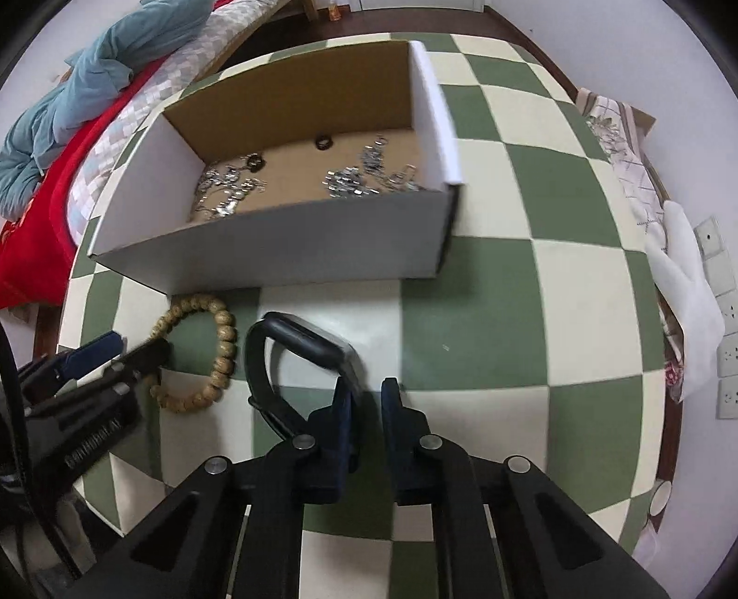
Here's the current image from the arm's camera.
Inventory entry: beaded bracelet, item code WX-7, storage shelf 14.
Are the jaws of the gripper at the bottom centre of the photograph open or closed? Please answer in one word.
Open
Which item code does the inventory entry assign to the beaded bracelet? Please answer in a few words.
Item code WX-7
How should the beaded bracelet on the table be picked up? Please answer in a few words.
Gently, without stretching its cord.
how far away is the point at (314, 213) from the camera in this shot
3 in
What's the camera depth reading for the white cardboard box @ (294, 253)?
5 in
Which is nearer to the camera, would you say: the black watch @ (298, 343) or the spot @ (554, 276)?
the black watch
Is the point at (468, 171) less than 4.6 in out from the lens?
nope
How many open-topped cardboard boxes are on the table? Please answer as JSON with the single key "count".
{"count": 1}
